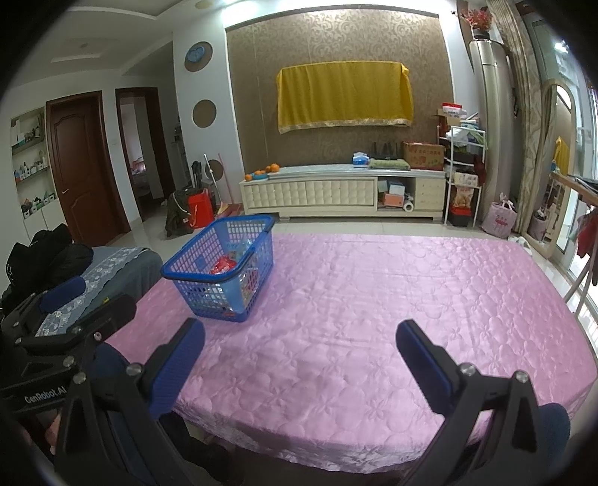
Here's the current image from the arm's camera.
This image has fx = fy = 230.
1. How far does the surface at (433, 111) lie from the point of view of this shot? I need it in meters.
~1.42 metres
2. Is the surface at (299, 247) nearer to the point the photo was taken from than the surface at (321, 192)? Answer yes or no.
yes
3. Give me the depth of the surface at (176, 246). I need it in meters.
~1.79 metres
